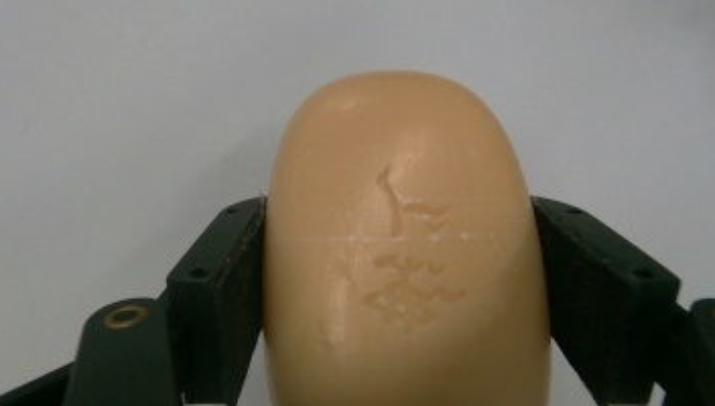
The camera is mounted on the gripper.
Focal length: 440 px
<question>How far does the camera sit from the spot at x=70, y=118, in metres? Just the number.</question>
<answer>0.168</answer>
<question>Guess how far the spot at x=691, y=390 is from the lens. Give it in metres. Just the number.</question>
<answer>0.061</answer>
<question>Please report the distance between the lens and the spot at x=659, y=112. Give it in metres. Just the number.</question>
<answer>0.167</answer>
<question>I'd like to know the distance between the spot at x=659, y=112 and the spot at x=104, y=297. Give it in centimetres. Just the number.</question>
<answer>20.8</answer>
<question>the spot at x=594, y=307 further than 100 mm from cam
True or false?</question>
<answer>false</answer>
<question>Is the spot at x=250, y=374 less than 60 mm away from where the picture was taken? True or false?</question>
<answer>false</answer>
